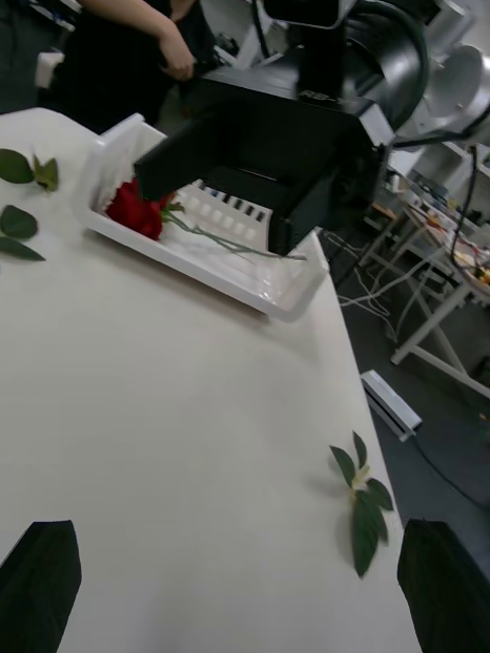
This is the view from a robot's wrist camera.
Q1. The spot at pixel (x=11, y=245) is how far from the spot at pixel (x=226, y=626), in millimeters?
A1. ~438 mm

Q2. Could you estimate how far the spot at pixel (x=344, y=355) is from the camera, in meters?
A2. ~0.718 m

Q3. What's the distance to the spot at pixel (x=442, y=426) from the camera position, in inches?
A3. ~97.0 in

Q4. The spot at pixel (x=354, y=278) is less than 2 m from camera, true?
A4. no

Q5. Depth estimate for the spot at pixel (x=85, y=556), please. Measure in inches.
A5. ~10.8 in

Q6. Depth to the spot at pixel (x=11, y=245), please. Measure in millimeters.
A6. ~468 mm

